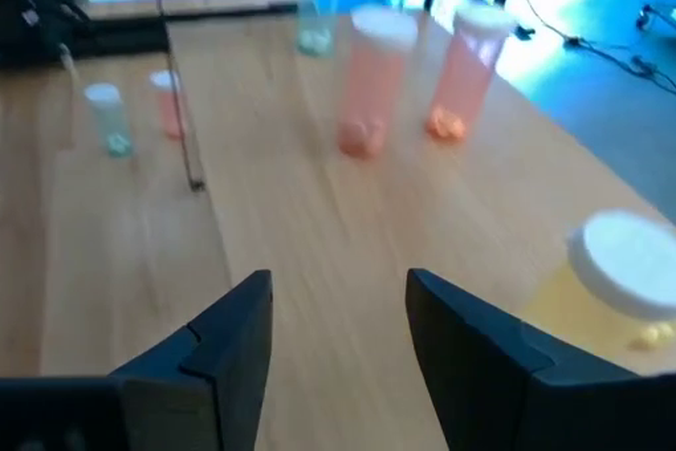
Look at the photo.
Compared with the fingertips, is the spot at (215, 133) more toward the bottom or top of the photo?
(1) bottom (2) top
(2) top

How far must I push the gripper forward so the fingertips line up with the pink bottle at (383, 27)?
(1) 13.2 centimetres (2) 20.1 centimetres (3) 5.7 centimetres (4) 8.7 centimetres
(4) 8.7 centimetres

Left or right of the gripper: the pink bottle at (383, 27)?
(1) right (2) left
(1) right

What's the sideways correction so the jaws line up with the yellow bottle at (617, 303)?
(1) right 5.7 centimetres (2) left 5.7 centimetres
(1) right 5.7 centimetres

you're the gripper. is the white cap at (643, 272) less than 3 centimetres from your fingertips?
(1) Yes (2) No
(2) No

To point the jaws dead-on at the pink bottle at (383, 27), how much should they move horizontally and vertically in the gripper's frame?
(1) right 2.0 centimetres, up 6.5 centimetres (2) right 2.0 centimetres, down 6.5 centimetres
(1) right 2.0 centimetres, up 6.5 centimetres

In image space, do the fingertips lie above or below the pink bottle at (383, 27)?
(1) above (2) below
(2) below

